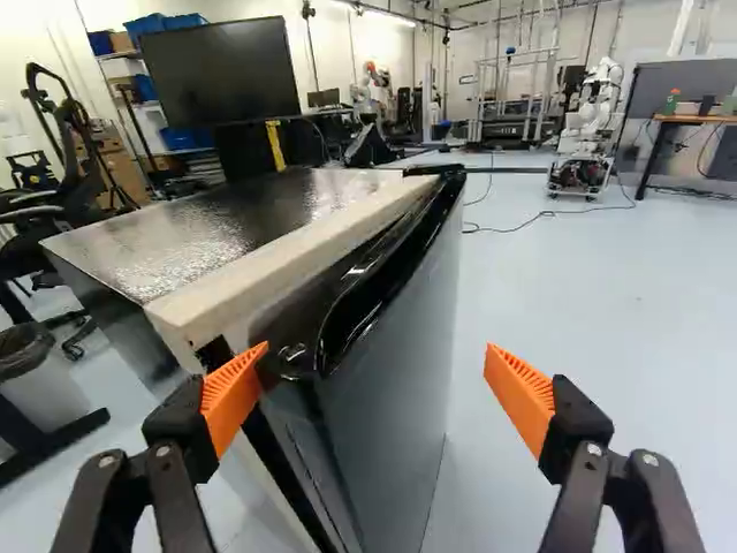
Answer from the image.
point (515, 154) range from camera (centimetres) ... 509
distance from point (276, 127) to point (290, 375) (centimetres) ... 492
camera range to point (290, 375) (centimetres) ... 14
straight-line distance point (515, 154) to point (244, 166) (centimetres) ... 464
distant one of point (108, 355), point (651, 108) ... point (651, 108)
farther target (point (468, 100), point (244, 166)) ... point (468, 100)
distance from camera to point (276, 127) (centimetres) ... 412
